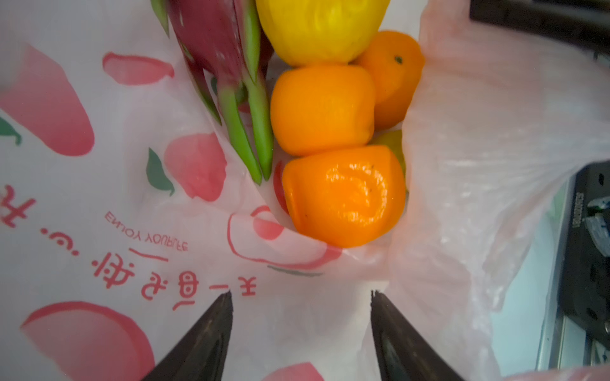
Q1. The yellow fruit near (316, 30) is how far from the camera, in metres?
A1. 0.102 m

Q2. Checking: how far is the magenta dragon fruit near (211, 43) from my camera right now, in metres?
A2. 0.131 m

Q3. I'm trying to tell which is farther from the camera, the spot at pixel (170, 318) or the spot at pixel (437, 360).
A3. the spot at pixel (170, 318)

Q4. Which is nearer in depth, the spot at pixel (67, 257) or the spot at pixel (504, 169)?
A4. the spot at pixel (504, 169)

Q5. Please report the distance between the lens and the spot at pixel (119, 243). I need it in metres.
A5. 0.134 m

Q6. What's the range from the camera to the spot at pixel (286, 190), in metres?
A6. 0.131 m

